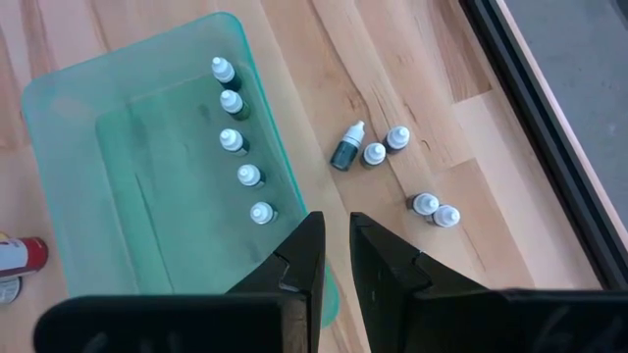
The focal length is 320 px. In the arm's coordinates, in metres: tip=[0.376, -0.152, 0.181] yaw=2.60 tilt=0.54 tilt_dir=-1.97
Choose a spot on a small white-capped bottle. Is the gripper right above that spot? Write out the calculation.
Small white-capped bottle: pixel (234, 142)
Spot straight below the gripper: (340, 229)
Error right in the picture ≈ -0.089 m
Error up in the picture ≈ 0.072 m
Picture right, in the arm's axes = (cos(yaw), sin(yaw)) = (cos(2.60), sin(2.60)) = (-0.857, 0.516)
Picture up, in the arm's axes = (-sin(yaw), cos(yaw)) = (-0.516, -0.857)
Move = error right · picture right + error up · picture up = -0.089 · (-0.857, 0.516) + 0.072 · (-0.516, -0.857) = (0.039, -0.108) m
Goal = tip + move = (0.376, -0.152) + (0.039, -0.108) = (0.415, -0.260) m
Distance to move = √(0.039² + (-0.108)²) = 0.115 m
Lined up (within 0.02 m)? 0.115 ≥ 0.02, so no
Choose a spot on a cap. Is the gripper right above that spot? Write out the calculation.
Cap: pixel (223, 70)
Spot straight below the gripper: (340, 229)
Error right in the picture ≈ -0.100 m
Error up in the picture ≈ 0.136 m
Picture right, in the arm's axes = (cos(yaw), sin(yaw)) = (cos(2.60), sin(2.60)) = (-0.857, 0.516)
Picture up, in the arm's axes = (-sin(yaw), cos(yaw)) = (-0.516, -0.857)
Move = error right · picture right + error up · picture up = -0.100 · (-0.857, 0.516) + 0.136 · (-0.516, -0.857) = (0.016, -0.168) m
Goal = tip + move = (0.376, -0.152) + (0.016, -0.168) = (0.392, -0.320) m
Distance to move = √(0.016² + (-0.168)²) = 0.169 m
Lined up (within 0.02 m)? 0.169 ≥ 0.02, so no
